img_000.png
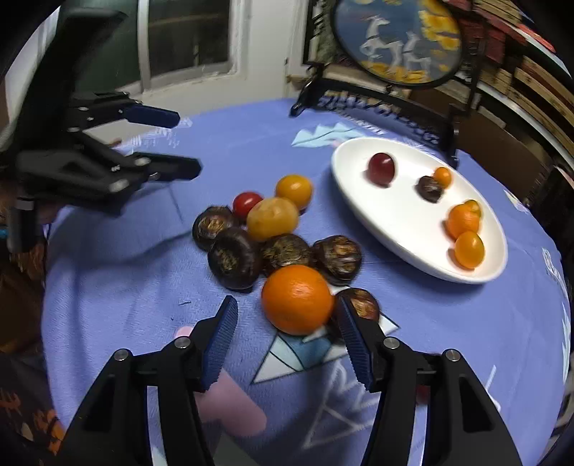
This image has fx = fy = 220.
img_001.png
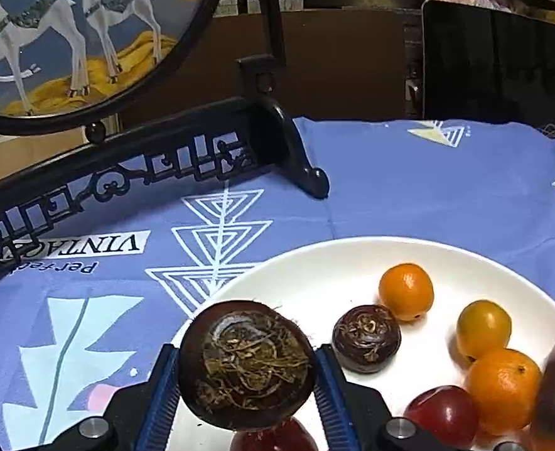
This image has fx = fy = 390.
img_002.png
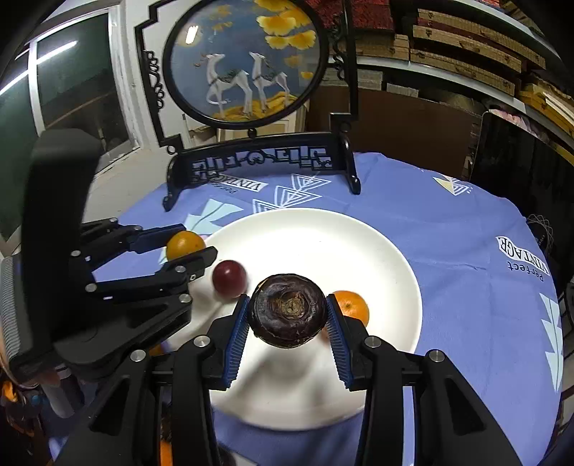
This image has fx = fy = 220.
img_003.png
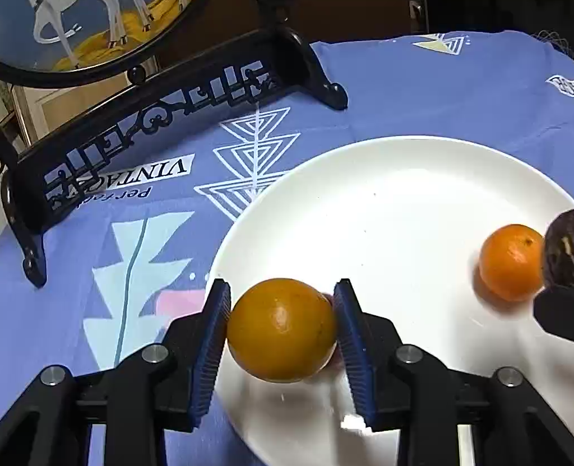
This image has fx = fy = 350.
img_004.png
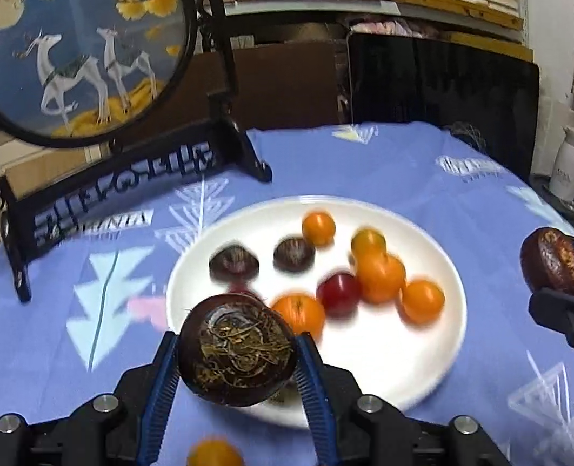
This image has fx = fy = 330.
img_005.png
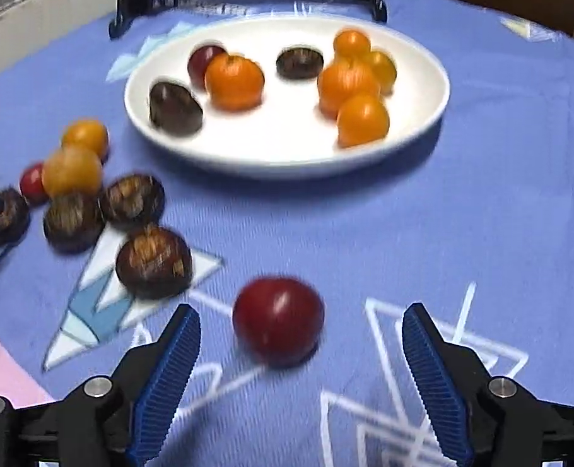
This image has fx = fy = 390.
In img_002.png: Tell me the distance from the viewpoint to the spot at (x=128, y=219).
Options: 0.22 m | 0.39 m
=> 0.39 m
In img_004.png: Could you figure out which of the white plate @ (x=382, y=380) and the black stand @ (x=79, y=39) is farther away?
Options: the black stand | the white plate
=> the black stand
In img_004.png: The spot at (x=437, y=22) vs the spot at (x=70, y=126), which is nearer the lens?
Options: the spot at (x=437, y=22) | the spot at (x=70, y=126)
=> the spot at (x=70, y=126)
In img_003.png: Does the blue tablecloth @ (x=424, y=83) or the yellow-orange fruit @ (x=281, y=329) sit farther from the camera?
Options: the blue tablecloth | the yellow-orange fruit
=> the blue tablecloth
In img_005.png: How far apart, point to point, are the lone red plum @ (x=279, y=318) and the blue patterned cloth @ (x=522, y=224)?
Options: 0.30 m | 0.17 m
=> 0.17 m
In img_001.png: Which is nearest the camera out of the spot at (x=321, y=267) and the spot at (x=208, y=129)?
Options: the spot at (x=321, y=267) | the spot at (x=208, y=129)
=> the spot at (x=321, y=267)
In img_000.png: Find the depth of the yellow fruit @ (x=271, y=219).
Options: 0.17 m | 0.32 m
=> 0.17 m
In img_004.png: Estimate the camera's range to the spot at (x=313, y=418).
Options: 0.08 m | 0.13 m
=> 0.08 m
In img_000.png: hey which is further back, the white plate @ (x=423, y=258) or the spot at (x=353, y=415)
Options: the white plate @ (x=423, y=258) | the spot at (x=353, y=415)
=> the white plate @ (x=423, y=258)
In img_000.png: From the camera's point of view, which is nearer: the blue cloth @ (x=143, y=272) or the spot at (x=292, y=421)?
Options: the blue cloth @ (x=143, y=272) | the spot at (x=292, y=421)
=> the spot at (x=292, y=421)
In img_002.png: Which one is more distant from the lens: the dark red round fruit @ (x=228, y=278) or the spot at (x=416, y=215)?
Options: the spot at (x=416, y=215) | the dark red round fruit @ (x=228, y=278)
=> the spot at (x=416, y=215)
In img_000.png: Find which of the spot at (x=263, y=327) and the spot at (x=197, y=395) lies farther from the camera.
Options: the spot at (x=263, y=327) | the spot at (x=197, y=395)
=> the spot at (x=263, y=327)
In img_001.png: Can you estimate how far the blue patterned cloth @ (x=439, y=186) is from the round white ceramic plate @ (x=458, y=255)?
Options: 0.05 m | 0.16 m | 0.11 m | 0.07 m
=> 0.16 m
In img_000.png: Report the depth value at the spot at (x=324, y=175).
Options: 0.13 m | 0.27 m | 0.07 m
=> 0.27 m
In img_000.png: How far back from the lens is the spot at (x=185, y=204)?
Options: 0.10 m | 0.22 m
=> 0.22 m
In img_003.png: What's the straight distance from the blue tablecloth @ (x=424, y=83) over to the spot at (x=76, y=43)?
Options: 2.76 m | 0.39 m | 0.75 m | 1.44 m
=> 0.39 m
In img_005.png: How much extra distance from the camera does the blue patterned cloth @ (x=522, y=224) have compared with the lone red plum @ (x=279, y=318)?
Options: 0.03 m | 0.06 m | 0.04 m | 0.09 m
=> 0.06 m
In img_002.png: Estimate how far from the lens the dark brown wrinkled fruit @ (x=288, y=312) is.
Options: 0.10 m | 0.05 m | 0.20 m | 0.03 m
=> 0.10 m
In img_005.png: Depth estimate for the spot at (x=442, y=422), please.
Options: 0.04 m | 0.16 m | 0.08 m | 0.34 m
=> 0.08 m
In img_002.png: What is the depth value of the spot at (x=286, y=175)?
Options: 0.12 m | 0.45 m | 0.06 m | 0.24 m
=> 0.45 m
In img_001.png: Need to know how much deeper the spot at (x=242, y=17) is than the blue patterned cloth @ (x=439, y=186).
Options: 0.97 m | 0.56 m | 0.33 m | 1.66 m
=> 0.56 m
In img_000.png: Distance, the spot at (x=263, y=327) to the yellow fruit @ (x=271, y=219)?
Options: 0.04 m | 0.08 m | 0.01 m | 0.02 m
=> 0.08 m
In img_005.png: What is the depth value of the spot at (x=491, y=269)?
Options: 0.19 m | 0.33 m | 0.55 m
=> 0.19 m
